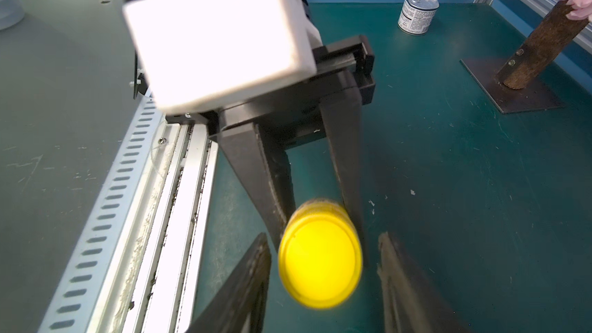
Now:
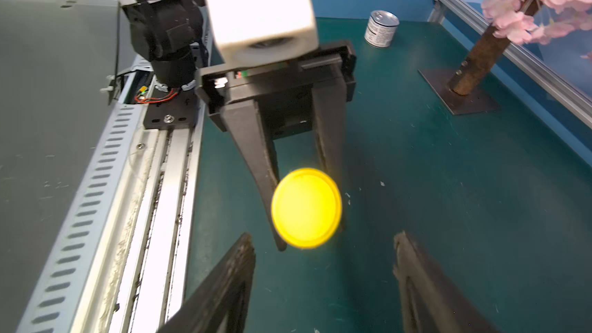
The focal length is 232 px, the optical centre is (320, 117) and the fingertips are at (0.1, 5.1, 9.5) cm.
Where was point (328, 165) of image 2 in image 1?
[343, 191]
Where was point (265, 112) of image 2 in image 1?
[270, 129]
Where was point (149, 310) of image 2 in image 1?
[161, 311]
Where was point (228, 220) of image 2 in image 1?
[243, 220]
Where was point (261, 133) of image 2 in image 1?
[264, 161]
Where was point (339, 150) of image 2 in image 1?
[353, 177]
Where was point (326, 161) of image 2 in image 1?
[341, 186]
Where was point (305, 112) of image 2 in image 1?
[317, 122]
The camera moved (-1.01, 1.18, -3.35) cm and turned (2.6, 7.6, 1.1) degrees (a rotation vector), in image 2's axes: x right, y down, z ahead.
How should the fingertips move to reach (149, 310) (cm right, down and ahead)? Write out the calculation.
In image 1: (161, 311)
Lens distortion: small
Corrected for the turn = (161, 311) rotated by (-2.6, -7.6, -1.1) degrees = (107, 357)
Disparity in y = 357 − 310 = 47 px
Pixels from centre = 357 − 117 = 240 px
Depth = (focal length × move down − pixels from centre × move ahead) / disparity = (232 × 1.18 − 240 × (-3.35)) / 47 = (273.76 − (-804)) / 47 = 1077.76 / 47 = 22.9 cm
Right of the camera ≈ -16.9 cm
Down from the camera ≈ 17.8 cm
From the fingertips = (right, down, depth) − fingertips = (-16.9, 17.8, 22.9) − (0.1, 5.1, 9.5) = (-17.0, 12.7, 13.4) cm
Would closing now pinch that exact spot? no
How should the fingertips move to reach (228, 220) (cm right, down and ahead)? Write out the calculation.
In image 1: (243, 220)
Lens distortion: small
Corrected for the turn = (243, 220) rotated by (-2.6, -7.6, -1.1) degrees = (207, 241)
Disparity in x = 207 − 228 = -21 px
Pixels from centre = 207 − 320 = -113 px
Depth = (focal length × move right − pixels from centre × move ahead) / disparity = (232 × (-1.01) − (-113) × (-3.35)) / (-21) = (-234.32 − 378.55) / (-21) = -612.87 / (-21) = 29.2 cm
Right of the camera ≈ -11.7 cm
Down from the camera ≈ 12.2 cm
From the fingertips = (right, down, depth) − fingertips = (-11.7, 12.2, 29.2) − (0.1, 5.1, 9.5) = (-11.8, 7.1, 19.7) cm
Would closing now pinch that exact spot? no
